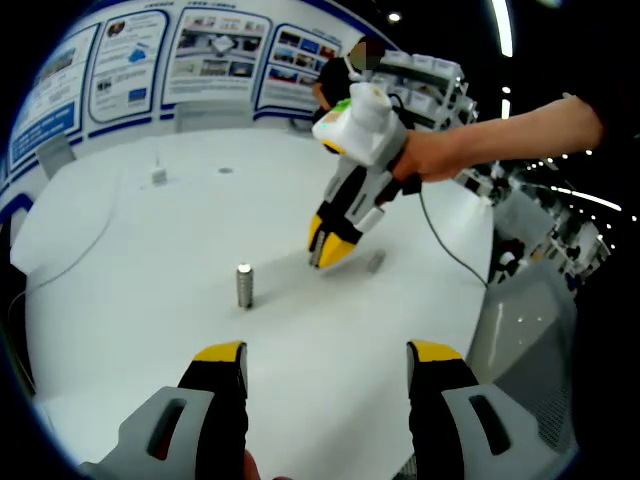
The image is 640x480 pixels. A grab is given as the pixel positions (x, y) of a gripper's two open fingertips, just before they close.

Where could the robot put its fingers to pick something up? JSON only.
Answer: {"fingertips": [[366, 255], [386, 266]]}

